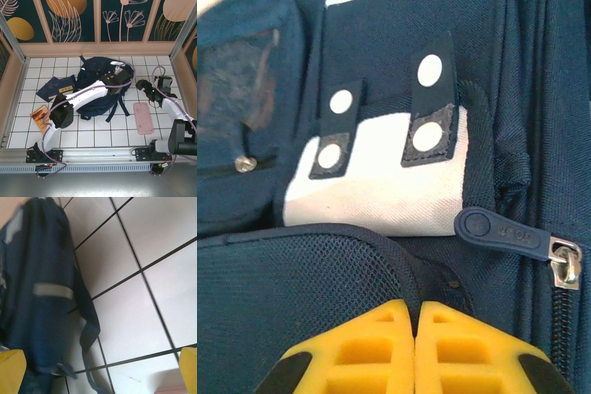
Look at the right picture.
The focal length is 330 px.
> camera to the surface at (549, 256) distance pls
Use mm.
103 millimeters.
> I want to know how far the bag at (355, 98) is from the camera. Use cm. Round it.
18 centimeters.
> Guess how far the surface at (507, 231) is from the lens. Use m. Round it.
0.10 meters.
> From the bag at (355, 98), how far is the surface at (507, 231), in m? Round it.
0.11 meters.
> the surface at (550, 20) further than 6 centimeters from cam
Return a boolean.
True
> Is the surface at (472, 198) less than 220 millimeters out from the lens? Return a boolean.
True
